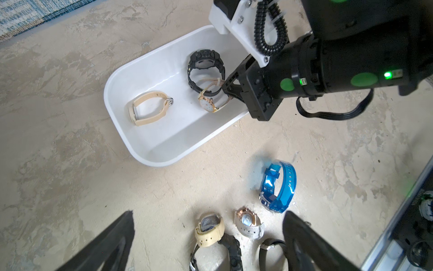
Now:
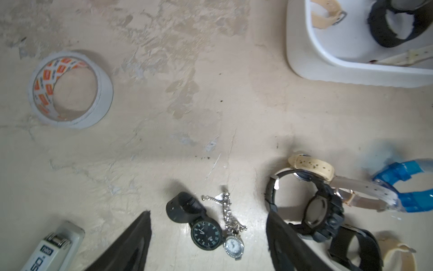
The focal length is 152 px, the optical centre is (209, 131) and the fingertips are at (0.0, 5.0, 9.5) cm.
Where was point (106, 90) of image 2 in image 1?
out of view
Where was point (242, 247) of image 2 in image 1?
out of view
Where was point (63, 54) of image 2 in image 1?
out of view
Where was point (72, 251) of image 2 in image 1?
out of view
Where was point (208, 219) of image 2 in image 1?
out of view
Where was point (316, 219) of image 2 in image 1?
out of view
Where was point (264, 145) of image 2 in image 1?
[173, 233]
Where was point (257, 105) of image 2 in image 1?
[150, 206]
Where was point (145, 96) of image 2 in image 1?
out of view
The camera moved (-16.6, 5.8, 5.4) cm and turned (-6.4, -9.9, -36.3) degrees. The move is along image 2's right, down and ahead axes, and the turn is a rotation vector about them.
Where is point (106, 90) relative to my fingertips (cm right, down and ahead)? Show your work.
Same point in image 1: out of view, so can't triangulate
Depth ≈ 20.2 cm
Right of the camera ≈ -13.7 cm
Down from the camera ≈ -5.1 cm
Offset = (right, down, depth) - fingertips = (-13.7, -5.1, 20.2) - (0.0, 5.0, 9.5) = (-13.7, -10.1, 10.7) cm
Between the fingers? no
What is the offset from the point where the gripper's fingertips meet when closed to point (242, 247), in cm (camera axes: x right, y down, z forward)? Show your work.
Same point in image 1: out of view, so can't triangulate
Depth ≈ 19.1 cm
Right of the camera ≈ 4.2 cm
Down from the camera ≈ 13.7 cm
Offset = (right, down, depth) - fingertips = (4.2, 13.7, 19.1) - (0.0, 5.0, 9.5) = (4.2, 8.7, 9.6) cm
Between the fingers? no
